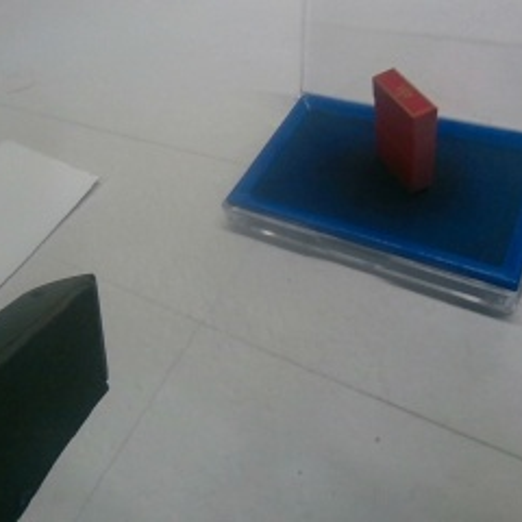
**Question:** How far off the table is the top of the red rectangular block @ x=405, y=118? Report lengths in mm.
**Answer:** Around 59 millimetres

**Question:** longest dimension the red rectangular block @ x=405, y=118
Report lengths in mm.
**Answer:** Around 47 millimetres

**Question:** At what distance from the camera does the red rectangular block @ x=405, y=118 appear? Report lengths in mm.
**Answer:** Around 183 millimetres

